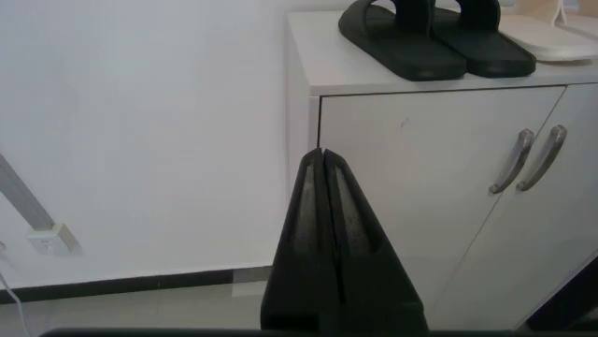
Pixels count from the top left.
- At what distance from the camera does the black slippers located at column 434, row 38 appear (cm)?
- 35.7 centimeters
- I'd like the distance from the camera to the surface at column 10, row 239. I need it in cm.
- 77.5 centimeters
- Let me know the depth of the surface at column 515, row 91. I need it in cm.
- 32.3 centimeters
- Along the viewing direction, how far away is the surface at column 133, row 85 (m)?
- 0.577 meters
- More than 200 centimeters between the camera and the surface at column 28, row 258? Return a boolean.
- false
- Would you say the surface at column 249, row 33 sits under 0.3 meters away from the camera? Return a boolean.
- false
